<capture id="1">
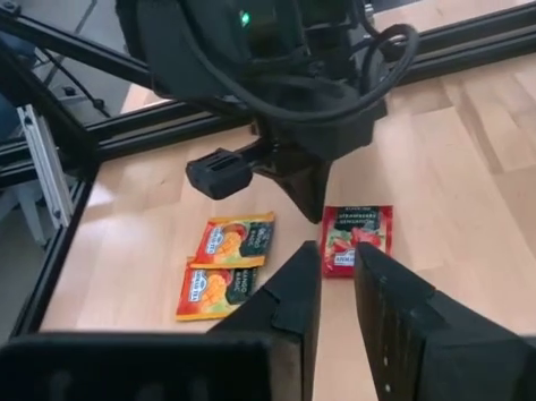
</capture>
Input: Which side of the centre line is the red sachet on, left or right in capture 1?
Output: right
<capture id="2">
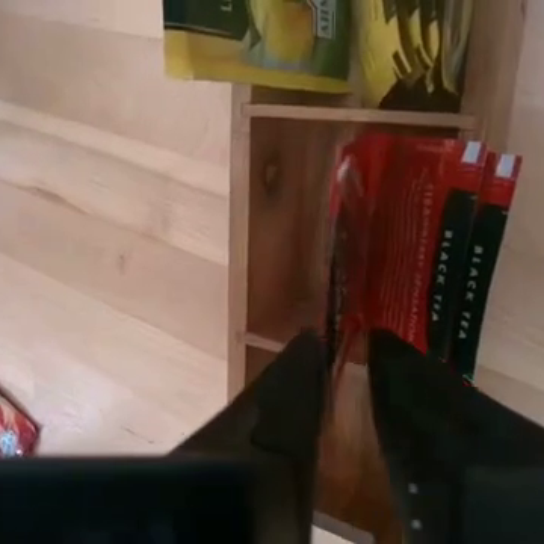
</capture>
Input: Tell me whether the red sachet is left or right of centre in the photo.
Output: left
